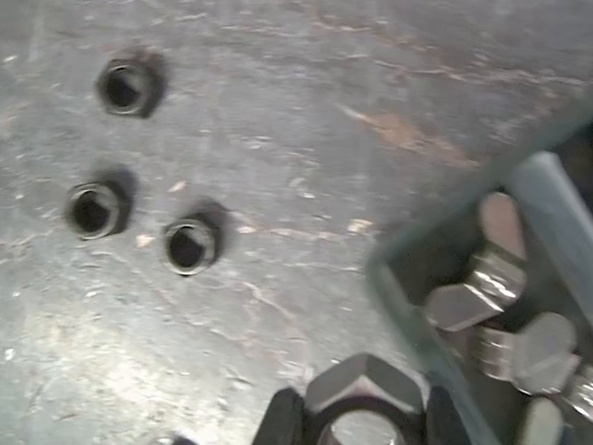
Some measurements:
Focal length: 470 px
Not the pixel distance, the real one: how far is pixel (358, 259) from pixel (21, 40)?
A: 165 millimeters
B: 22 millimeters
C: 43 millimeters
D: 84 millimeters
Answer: A
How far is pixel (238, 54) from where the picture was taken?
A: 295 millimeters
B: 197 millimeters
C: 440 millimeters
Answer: B
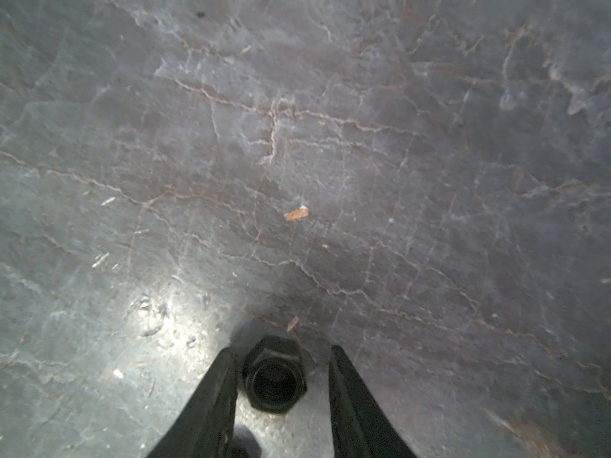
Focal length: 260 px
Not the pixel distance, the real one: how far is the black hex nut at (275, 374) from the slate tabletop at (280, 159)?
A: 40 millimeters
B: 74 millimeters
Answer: B
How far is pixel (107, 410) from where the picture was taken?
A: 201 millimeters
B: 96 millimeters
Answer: B
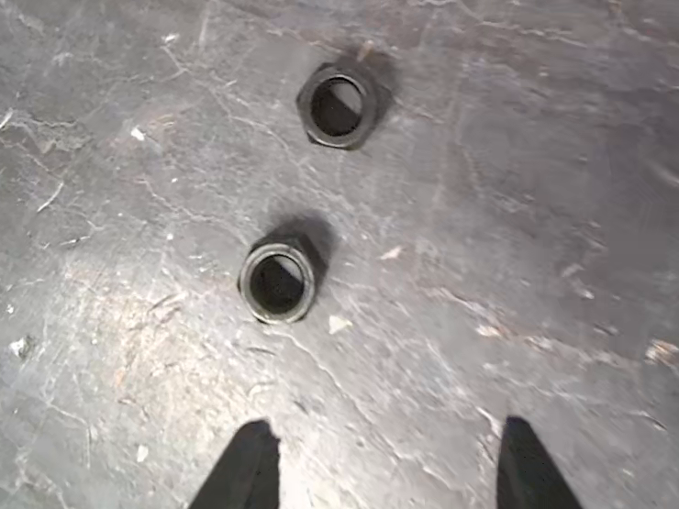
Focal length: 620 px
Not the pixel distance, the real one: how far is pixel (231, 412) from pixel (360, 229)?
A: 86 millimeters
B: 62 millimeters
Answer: B
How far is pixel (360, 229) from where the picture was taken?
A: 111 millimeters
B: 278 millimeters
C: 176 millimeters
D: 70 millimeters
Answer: C
